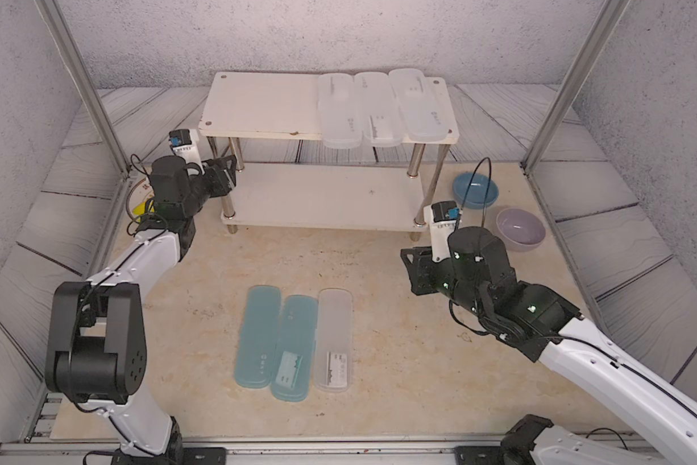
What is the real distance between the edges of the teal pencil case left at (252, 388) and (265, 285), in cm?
22.1
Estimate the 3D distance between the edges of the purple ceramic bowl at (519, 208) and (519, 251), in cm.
11.7
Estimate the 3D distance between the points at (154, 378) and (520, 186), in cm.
103.5
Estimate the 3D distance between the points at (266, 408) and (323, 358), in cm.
14.2
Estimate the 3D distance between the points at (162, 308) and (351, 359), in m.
0.425
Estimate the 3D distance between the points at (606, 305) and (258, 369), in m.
0.789
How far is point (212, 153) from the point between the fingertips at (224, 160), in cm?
4.1
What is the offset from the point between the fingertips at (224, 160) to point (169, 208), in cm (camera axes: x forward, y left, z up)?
-19.4, 5.8, -9.6
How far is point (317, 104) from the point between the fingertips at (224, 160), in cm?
23.0
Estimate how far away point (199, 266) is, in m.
1.031
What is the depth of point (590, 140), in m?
1.013
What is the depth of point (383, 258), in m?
1.037
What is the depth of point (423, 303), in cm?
95.6
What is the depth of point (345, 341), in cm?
89.1
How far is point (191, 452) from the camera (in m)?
0.764
